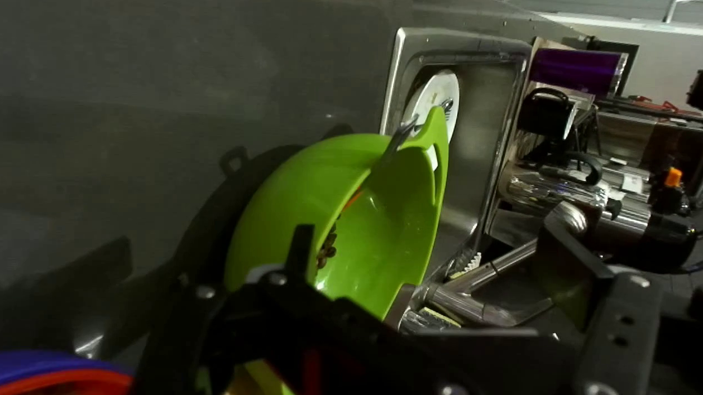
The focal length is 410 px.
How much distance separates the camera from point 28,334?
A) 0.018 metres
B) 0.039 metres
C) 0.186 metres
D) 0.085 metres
C)
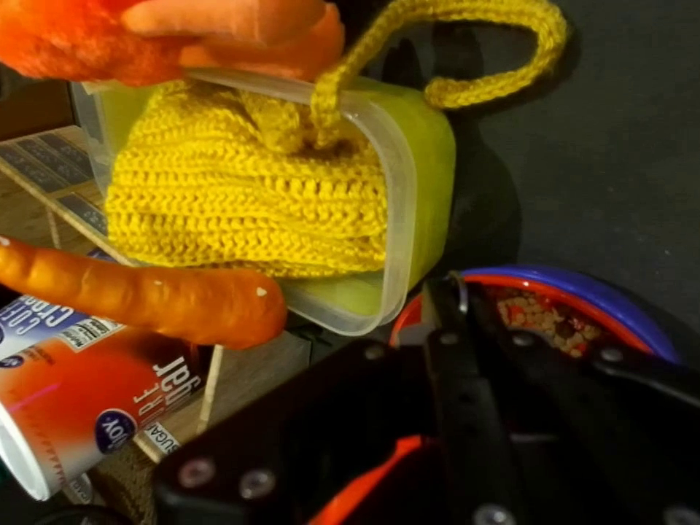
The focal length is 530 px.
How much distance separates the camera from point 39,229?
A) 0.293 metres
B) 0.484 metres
B)
